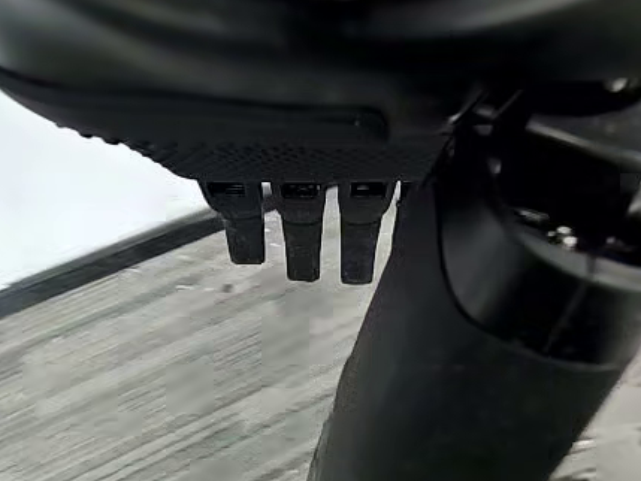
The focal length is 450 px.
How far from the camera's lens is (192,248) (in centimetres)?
57.6

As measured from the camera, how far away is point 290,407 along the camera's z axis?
1.748 ft

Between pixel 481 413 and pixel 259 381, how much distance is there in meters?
0.508

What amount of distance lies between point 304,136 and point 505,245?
0.031m

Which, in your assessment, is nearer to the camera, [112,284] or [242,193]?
[242,193]

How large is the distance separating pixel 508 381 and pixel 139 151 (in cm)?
6.6

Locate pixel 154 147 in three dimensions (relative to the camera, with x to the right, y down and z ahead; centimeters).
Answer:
(-2.7, -1.5, 7.5)

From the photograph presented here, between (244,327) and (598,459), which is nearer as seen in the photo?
(598,459)

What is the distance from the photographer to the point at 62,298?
0.549 meters

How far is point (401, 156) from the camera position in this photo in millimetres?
72

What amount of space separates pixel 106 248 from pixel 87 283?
51 mm

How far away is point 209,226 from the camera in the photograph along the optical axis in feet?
1.910

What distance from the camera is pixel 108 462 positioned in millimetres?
505

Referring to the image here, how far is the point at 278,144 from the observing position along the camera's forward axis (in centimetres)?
6.9

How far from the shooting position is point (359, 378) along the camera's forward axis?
0.073 metres

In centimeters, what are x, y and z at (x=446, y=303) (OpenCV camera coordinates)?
(1.6, 0.8, 5.7)

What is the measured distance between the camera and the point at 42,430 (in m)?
0.509

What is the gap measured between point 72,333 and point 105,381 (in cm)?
7.0

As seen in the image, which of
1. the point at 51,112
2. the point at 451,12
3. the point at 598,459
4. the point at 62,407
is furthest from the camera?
the point at 62,407

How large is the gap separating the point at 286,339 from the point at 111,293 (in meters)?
0.220

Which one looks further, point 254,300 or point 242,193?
point 254,300

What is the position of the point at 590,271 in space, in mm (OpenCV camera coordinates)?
(30, 3, 49)

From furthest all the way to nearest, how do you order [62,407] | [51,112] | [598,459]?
[62,407], [598,459], [51,112]
